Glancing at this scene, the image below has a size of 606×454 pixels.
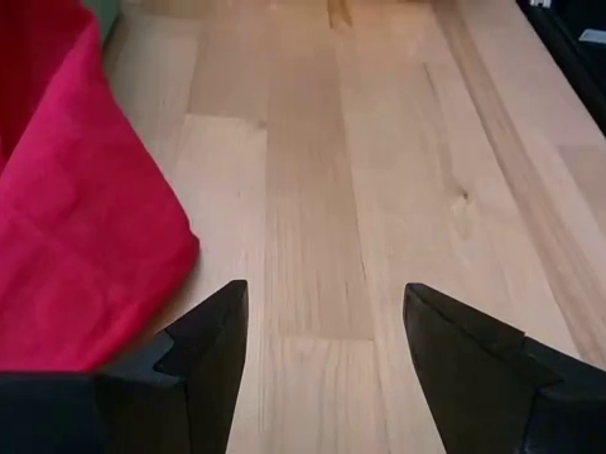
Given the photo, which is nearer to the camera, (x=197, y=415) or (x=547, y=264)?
(x=197, y=415)

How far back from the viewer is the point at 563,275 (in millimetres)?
213

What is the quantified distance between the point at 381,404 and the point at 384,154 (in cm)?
13.9

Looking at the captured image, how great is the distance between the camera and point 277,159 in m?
0.225

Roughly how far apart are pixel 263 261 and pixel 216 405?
11.2 centimetres

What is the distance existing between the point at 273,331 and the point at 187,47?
204 mm

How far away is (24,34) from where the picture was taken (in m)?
0.168

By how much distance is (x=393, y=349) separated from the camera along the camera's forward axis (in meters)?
0.173

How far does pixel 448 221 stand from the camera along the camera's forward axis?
0.221 metres

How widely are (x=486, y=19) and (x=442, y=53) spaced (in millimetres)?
86

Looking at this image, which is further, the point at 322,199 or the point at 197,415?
the point at 322,199

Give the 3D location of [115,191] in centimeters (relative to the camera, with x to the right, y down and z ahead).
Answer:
(-7.3, -1.4, 15.5)

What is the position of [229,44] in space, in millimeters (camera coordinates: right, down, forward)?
(-51, -126, 280)

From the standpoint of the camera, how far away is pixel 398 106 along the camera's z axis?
0.271 meters

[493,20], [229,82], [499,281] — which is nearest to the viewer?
[499,281]

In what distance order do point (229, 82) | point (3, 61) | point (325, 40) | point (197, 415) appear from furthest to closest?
point (325, 40)
point (229, 82)
point (3, 61)
point (197, 415)

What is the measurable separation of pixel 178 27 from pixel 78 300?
0.222 metres

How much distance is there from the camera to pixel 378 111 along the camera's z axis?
265 millimetres

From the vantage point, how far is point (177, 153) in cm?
21.4

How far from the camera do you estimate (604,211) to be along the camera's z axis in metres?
0.247

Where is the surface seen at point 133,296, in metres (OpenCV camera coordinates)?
(-0.061, 0.025, 0.143)

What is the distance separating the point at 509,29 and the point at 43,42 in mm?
359

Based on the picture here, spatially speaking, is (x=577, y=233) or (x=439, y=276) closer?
(x=439, y=276)
